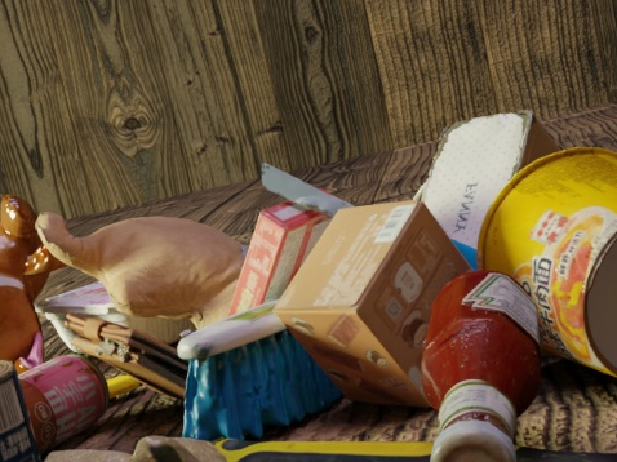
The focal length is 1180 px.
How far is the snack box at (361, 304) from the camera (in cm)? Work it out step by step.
Endpoints: (376, 203), (376, 403)
Actual size ≈ 12.8 cm
Size in the image = 403 - 203 = 200 px
Depth = focal length * actual size / size in the image = 1180 * 12.8 / 200 = 75.5 cm
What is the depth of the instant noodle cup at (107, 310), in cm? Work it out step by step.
Endpoints: (53, 327), (188, 320)
Actual size ≈ 13.3 cm
Size in the image = sqrt((188 - 53)^2 + (327 - 320)^2) = 135 px
Depth = focal length * actual size / size in the image = 1180 * 13.3 / 135 = 116.3 cm
